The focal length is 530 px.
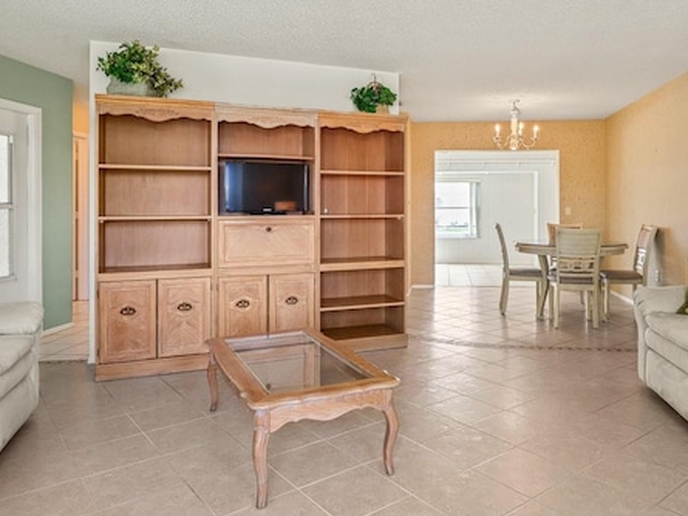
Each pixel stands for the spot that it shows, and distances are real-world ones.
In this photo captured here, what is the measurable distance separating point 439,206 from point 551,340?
8.25m

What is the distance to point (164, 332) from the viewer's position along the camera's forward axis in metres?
3.87

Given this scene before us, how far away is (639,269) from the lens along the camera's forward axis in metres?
5.84

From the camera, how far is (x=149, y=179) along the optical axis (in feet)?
14.0

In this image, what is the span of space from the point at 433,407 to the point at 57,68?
4.41 meters

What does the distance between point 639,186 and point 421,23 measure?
4.12 metres

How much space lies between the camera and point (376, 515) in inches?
79.7

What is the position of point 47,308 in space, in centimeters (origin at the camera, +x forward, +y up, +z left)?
(516, -49, 290)

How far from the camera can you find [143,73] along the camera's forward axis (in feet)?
12.5

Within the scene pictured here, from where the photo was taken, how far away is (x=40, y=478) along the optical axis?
2321 millimetres

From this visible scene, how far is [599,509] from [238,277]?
2831mm

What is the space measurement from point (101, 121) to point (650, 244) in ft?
17.9

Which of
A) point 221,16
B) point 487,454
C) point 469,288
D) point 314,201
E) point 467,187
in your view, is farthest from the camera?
point 467,187

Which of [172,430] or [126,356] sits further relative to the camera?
[126,356]

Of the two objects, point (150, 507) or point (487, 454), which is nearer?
point (150, 507)

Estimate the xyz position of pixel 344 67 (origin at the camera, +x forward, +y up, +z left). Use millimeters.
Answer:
(4799, 1699, 2)

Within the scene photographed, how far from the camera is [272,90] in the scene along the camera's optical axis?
15.0ft

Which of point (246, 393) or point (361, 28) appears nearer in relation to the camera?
point (246, 393)

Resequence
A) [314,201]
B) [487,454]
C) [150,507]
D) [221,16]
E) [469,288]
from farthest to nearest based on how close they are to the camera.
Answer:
[469,288] > [314,201] > [221,16] > [487,454] > [150,507]

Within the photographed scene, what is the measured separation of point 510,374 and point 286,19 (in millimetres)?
2954

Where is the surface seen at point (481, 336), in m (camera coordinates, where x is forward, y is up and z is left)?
(5.09, -0.75, -1.32)

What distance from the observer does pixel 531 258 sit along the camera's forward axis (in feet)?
37.9

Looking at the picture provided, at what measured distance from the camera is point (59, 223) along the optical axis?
5.26 meters
